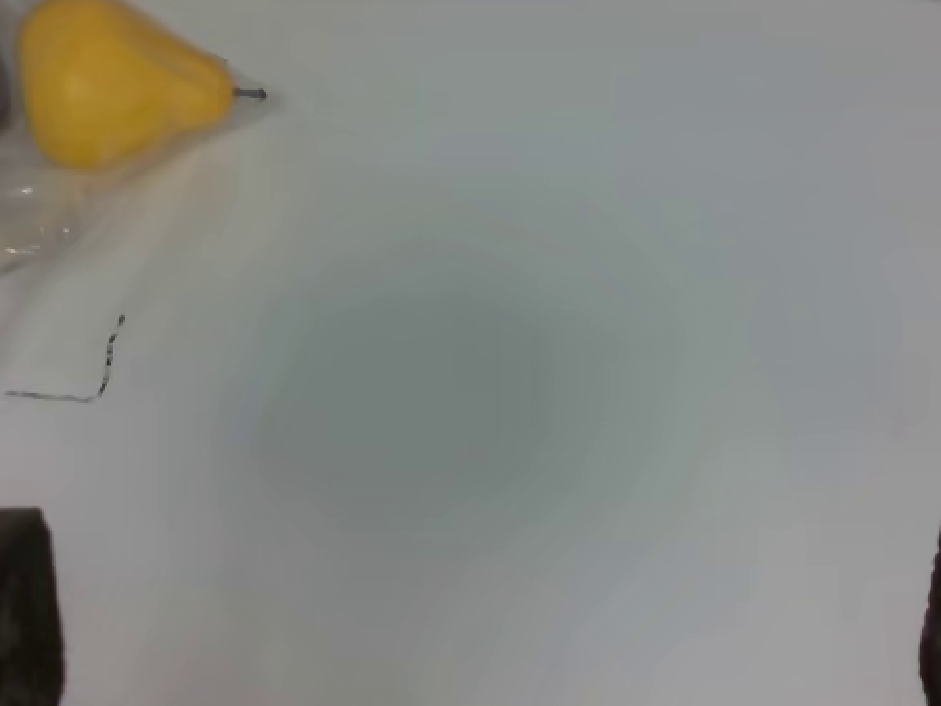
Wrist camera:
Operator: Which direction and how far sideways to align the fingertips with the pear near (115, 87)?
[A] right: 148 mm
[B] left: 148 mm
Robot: [B] left: 148 mm
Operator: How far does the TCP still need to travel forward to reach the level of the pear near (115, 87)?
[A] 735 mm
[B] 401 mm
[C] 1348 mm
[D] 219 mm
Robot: [B] 401 mm
